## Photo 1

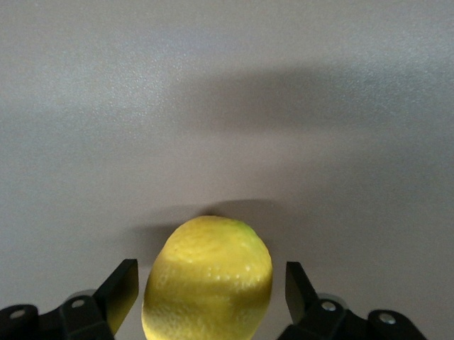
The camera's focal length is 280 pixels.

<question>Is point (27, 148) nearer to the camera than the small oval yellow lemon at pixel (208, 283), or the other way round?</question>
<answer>small oval yellow lemon at pixel (208, 283)</answer>
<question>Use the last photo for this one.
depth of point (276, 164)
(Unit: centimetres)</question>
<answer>15.7</answer>
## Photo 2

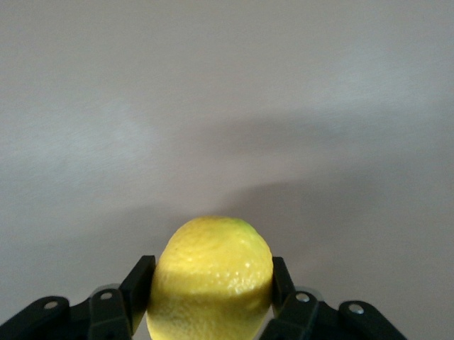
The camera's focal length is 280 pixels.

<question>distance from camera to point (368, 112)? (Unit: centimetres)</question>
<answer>23.8</answer>
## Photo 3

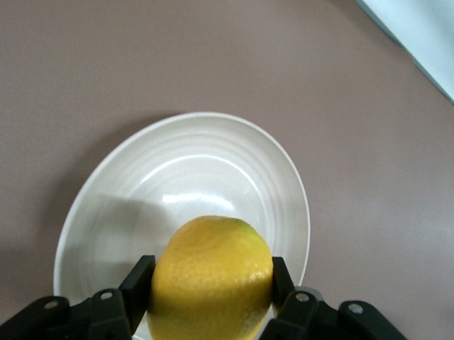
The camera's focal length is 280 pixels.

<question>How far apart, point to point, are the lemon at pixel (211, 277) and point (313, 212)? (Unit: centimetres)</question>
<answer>19.3</answer>
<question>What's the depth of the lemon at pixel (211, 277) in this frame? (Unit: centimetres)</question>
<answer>12.1</answer>
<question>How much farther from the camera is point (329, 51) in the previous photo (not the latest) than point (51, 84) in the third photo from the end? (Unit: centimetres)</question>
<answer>8.2</answer>
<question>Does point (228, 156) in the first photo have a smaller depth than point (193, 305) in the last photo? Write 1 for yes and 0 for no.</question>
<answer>0</answer>
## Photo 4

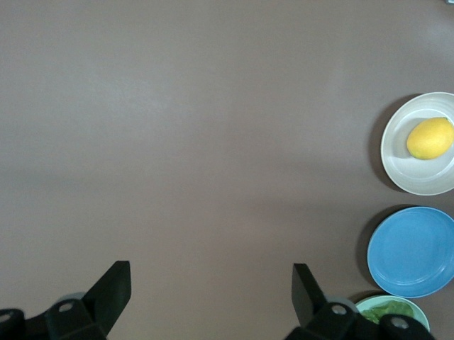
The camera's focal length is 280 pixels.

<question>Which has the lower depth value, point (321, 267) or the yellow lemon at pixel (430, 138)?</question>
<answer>yellow lemon at pixel (430, 138)</answer>
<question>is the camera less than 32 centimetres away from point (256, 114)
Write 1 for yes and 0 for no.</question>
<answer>0</answer>
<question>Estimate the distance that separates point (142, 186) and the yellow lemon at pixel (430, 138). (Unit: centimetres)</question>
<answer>53.5</answer>
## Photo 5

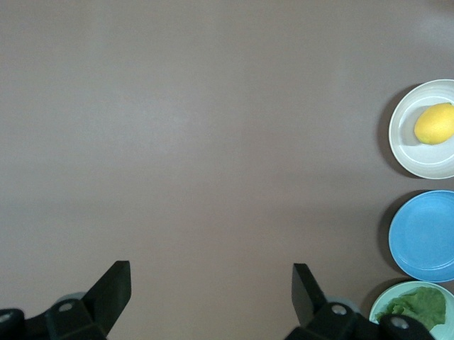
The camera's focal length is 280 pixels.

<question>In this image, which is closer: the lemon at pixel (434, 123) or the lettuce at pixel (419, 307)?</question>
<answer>lemon</answer>
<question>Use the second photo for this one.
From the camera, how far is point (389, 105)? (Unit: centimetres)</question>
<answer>23.9</answer>
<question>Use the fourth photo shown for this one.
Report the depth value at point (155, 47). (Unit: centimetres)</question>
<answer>51.0</answer>
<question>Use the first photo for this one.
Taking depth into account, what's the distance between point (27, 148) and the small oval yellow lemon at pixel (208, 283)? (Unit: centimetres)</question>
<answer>13.0</answer>
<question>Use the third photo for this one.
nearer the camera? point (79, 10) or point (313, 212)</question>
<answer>point (79, 10)</answer>
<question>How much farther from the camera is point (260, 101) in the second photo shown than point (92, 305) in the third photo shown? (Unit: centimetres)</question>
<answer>12.4</answer>
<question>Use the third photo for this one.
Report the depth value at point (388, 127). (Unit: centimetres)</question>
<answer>36.6</answer>
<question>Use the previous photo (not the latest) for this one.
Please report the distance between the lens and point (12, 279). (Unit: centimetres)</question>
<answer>57.2</answer>
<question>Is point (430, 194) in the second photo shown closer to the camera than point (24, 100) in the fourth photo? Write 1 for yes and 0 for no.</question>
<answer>1</answer>
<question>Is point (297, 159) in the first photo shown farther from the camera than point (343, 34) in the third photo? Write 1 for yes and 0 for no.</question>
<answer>0</answer>
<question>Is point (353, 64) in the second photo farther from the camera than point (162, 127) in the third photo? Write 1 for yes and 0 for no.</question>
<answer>1</answer>
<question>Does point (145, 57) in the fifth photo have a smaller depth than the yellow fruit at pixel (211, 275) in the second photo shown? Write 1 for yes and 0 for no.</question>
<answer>0</answer>
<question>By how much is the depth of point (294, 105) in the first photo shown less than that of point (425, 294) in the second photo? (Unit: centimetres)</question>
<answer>11.5</answer>
